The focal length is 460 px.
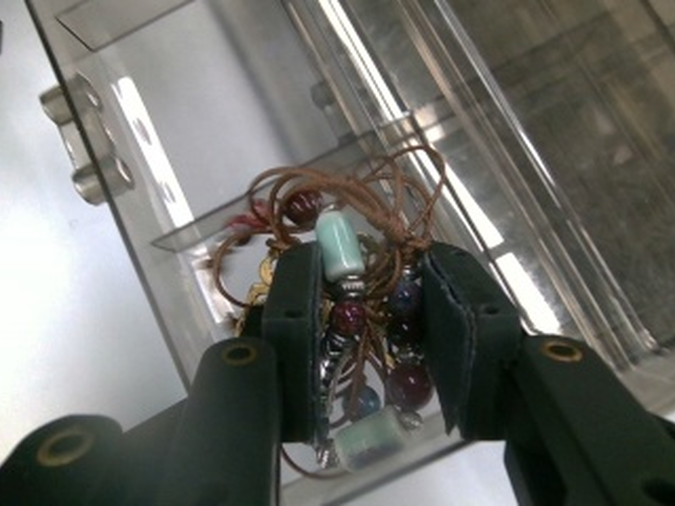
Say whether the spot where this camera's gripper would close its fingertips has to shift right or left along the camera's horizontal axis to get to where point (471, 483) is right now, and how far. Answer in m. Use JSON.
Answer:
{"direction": "right", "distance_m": 0.047}

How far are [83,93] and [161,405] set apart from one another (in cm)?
12.9

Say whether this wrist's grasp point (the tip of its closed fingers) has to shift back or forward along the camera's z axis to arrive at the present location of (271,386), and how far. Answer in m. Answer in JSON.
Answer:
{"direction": "back", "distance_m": 0.048}

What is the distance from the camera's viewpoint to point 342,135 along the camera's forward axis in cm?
20.6

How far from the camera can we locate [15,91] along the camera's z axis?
0.704ft

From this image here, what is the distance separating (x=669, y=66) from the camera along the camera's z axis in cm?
20.3

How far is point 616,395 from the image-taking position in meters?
0.062

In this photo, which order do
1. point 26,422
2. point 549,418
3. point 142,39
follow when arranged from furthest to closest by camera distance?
point 142,39 > point 26,422 > point 549,418

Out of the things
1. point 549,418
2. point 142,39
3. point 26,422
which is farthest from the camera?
point 142,39

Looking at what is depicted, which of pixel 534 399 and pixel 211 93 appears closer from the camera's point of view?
pixel 534 399

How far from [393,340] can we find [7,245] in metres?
0.195

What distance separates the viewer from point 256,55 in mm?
213

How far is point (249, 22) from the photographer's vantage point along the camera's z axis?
0.216 meters

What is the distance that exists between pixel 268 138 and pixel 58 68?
0.102m

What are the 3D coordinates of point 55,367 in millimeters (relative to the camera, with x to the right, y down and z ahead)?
(-122, 50, 195)

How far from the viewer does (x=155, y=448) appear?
62mm

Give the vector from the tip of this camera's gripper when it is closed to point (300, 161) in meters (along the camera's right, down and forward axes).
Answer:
(-0.024, -0.047, 0.093)

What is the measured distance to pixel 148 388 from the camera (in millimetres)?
193

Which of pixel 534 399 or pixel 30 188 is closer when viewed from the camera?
pixel 534 399

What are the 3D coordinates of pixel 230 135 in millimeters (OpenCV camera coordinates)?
(-49, -53, 208)

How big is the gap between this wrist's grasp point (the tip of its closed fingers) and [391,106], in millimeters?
121

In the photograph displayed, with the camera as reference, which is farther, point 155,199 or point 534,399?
point 155,199

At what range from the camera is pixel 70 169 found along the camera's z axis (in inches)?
8.22

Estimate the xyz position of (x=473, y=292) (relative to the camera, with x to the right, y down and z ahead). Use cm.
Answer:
(2.4, 0.7, 8.1)

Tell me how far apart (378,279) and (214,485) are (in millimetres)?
56

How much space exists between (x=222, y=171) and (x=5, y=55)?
0.124 meters
